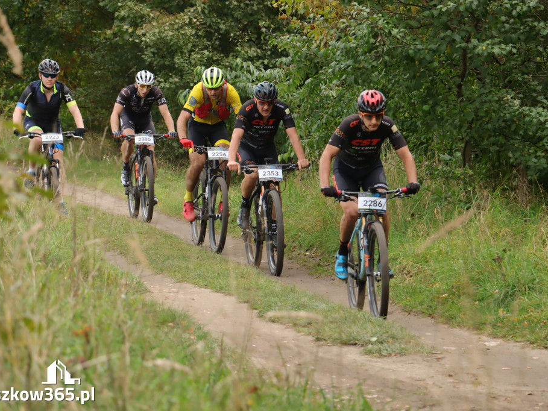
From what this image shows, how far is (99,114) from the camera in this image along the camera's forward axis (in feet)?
130

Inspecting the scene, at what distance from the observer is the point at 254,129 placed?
16437mm

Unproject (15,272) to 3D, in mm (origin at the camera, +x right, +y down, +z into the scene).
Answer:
(-1455, 378, 7223)

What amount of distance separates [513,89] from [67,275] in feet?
33.3

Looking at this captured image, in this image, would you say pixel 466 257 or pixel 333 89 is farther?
pixel 333 89

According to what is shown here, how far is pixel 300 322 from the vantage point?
37.0 ft

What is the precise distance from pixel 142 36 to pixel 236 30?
2693mm

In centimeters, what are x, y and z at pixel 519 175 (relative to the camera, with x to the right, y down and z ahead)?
(340, -42, 1779)

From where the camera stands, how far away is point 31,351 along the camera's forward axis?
5.09 metres

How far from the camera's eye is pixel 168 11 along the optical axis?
33.6m

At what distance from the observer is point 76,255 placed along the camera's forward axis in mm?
8879

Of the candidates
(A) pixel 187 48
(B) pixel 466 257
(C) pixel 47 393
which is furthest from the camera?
(A) pixel 187 48

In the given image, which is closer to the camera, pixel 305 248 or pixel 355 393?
pixel 355 393

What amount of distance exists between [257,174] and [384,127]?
11.9 feet

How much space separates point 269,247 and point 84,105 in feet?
78.1

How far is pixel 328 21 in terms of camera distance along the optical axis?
59.9ft

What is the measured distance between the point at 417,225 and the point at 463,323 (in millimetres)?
4924

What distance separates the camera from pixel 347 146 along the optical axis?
43.5 feet

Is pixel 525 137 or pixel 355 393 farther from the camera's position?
pixel 525 137

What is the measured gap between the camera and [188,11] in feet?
102

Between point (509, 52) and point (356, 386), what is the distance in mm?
8848

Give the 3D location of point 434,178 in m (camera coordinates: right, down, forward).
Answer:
(2.20, -0.37, 17.54)

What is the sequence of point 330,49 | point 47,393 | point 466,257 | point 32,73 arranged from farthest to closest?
point 32,73
point 330,49
point 466,257
point 47,393
